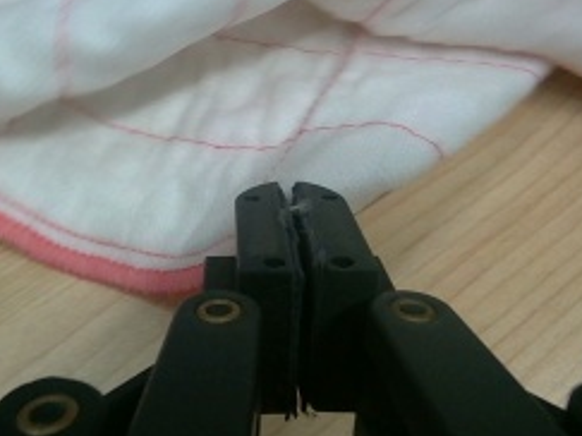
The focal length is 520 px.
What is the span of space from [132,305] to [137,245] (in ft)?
0.05

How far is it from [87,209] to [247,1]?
6.9cm

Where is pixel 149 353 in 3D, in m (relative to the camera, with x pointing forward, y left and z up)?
(0.124, 0.035, -0.033)

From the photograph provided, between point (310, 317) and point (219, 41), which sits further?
point (219, 41)

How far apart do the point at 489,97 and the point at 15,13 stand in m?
0.13

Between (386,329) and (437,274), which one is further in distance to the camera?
(437,274)

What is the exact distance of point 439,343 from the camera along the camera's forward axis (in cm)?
6.7

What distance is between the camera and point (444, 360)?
0.209ft

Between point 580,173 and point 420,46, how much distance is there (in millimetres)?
60

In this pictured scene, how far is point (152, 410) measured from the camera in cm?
5.4

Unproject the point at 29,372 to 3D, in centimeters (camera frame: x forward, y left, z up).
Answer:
(12.0, 6.3, -3.8)

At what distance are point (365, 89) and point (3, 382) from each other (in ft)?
0.40

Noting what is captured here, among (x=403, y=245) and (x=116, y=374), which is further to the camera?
(x=403, y=245)

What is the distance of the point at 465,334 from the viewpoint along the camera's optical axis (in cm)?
6.9

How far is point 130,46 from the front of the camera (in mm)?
123

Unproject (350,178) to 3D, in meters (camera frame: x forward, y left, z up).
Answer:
(0.127, -0.014, 0.010)

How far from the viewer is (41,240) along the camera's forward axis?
13.4cm

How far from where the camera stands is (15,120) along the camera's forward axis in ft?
0.44

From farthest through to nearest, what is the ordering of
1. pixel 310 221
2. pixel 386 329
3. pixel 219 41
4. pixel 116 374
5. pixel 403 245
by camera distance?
1. pixel 219 41
2. pixel 403 245
3. pixel 116 374
4. pixel 310 221
5. pixel 386 329

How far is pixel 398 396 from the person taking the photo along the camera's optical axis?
0.06 meters

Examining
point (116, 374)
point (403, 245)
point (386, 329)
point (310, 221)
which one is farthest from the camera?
point (403, 245)

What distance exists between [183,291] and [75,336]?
0.103 ft

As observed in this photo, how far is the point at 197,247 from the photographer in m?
0.12
